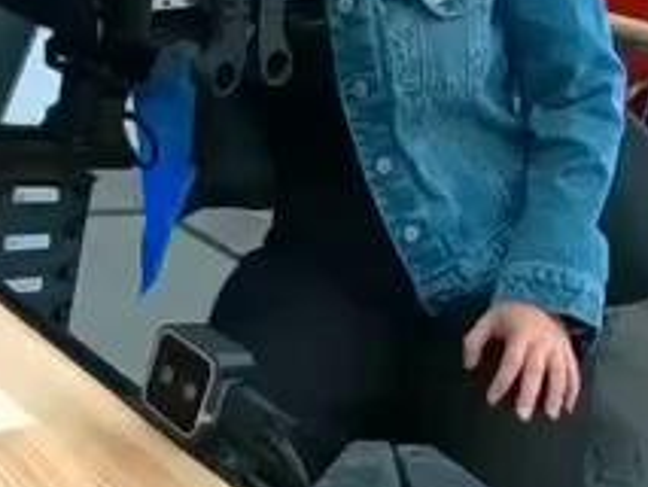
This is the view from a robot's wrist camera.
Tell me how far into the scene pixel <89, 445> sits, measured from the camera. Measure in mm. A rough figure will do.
435 millimetres

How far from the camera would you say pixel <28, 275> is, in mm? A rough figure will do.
832 millimetres

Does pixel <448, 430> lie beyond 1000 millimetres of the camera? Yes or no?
no

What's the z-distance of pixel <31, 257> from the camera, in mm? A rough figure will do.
830 millimetres

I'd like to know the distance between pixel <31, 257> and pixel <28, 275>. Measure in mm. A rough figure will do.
16 millimetres

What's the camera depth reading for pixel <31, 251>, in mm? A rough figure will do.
829 millimetres

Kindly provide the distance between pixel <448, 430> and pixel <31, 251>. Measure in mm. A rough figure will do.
378 millimetres

